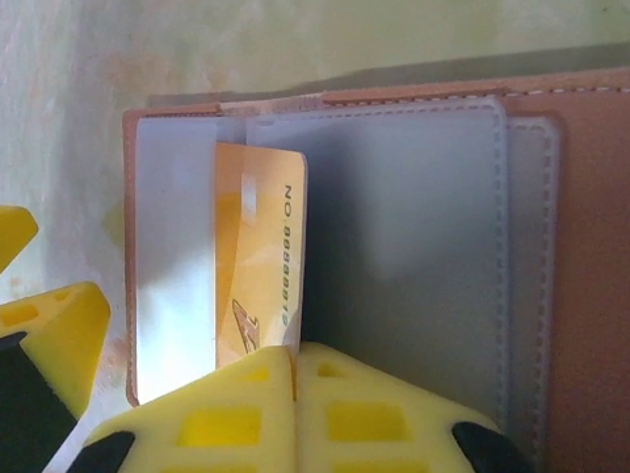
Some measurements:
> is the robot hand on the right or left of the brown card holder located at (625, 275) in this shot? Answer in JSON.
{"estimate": "left"}
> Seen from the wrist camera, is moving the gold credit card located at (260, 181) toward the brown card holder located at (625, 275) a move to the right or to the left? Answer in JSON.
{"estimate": "right"}
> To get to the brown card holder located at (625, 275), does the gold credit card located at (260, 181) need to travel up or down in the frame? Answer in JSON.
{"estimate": "down"}
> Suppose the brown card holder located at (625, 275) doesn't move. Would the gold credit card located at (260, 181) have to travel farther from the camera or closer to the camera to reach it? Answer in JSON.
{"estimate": "closer"}
